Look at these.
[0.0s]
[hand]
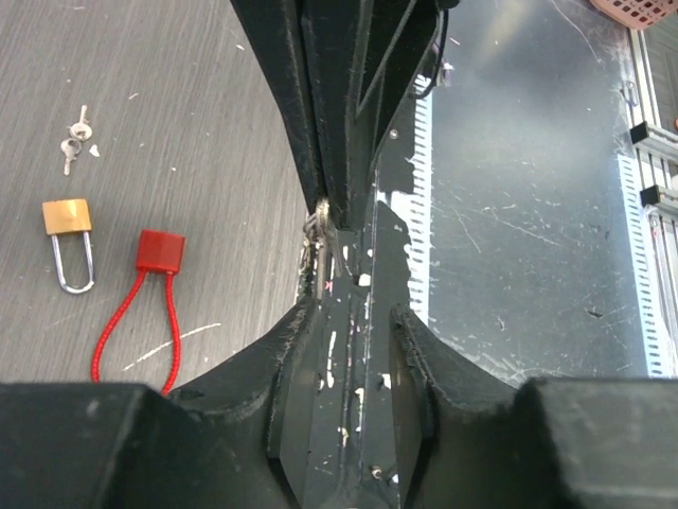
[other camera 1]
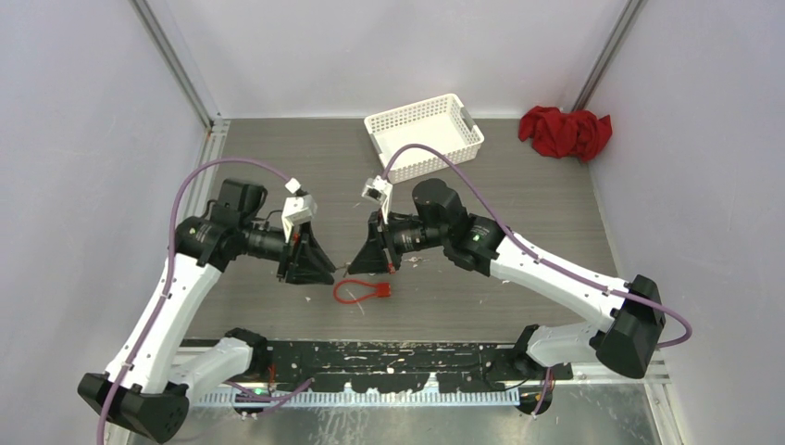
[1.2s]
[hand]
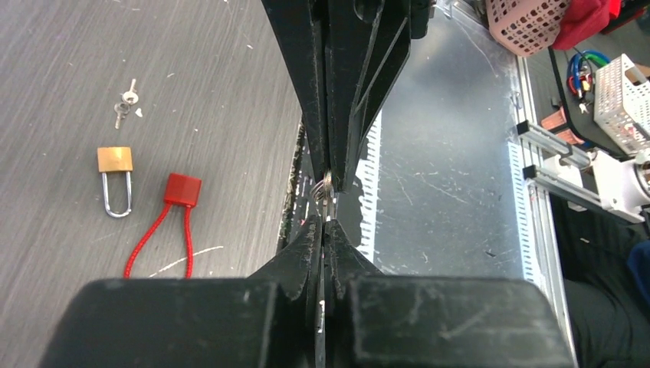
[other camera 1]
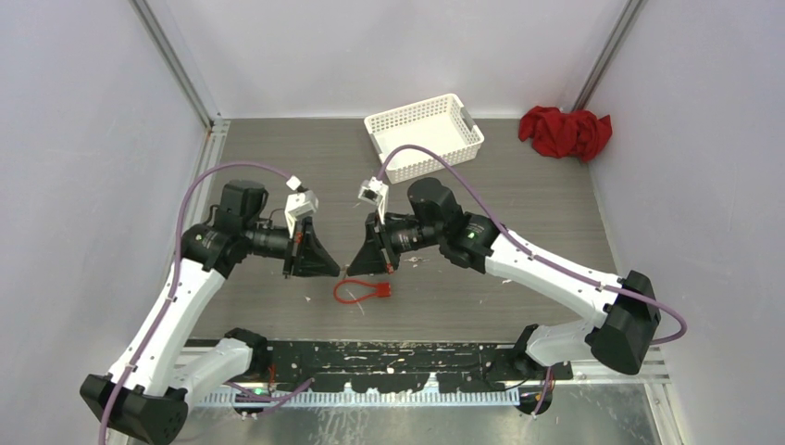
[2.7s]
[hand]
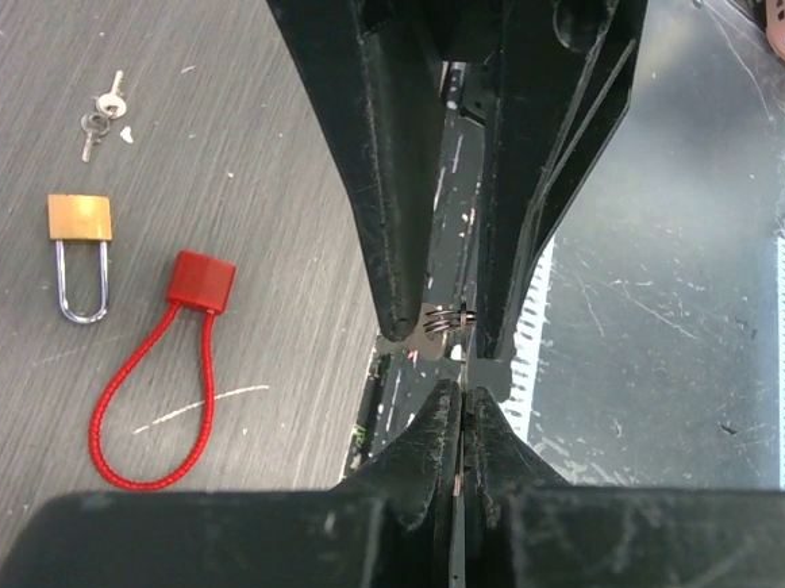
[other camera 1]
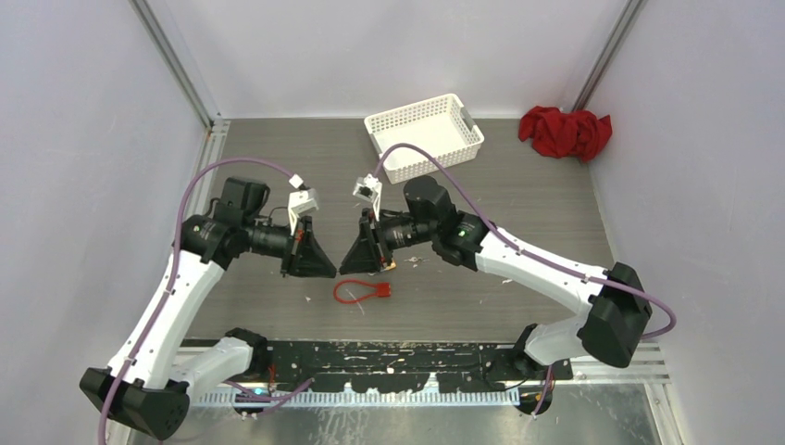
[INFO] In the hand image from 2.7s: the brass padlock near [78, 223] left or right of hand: left
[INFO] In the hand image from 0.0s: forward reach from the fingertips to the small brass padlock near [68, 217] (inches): 6.4
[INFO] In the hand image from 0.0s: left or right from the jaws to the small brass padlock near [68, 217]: left
